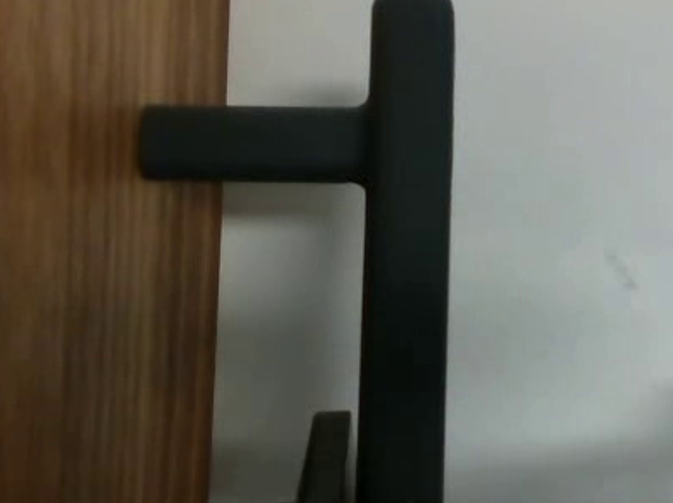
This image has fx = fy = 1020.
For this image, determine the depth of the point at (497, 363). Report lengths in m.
0.22 m
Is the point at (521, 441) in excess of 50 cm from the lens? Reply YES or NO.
NO
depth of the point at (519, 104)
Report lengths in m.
0.23 m
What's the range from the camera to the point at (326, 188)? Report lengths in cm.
23 cm
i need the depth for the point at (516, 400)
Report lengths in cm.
22 cm
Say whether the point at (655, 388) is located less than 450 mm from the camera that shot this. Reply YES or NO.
YES
